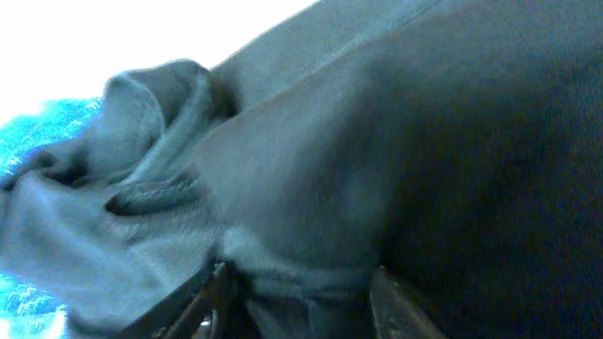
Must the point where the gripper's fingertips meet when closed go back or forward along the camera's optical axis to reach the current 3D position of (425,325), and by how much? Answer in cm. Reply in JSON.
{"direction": "back", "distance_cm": 3.4}

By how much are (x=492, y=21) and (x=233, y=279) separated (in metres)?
0.118

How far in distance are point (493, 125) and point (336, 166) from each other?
0.173 feet

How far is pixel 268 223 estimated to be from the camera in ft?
0.277

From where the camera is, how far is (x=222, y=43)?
0.559 feet

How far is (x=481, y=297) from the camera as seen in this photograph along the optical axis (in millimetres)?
89

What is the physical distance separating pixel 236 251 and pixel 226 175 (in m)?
0.023

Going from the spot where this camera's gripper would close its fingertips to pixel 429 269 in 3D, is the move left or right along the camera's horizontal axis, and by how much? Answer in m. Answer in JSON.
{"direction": "right", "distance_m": 0.039}

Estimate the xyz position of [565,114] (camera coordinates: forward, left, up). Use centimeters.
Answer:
(9.3, -8.2, 1.7)

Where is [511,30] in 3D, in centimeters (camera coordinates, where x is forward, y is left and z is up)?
(9.9, -7.0, 4.5)

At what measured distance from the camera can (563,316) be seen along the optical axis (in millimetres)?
82

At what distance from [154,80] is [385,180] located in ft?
0.299

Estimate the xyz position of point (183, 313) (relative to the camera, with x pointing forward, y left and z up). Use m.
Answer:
(0.065, 0.025, -0.031)

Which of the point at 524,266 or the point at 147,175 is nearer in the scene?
the point at 524,266

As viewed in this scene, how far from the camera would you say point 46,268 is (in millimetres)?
114

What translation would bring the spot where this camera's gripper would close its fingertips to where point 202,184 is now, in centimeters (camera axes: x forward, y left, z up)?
(0.4, 3.1, 3.0)

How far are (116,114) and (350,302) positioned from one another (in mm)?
110

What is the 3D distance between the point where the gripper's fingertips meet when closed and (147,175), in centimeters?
6.5

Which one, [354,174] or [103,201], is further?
[103,201]

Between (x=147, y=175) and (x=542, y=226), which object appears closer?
(x=542, y=226)

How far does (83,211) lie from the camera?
0.110 meters

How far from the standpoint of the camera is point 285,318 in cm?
8.8

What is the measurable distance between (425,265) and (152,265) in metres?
0.084

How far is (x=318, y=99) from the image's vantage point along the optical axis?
0.089m

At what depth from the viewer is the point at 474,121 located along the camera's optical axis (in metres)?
0.092
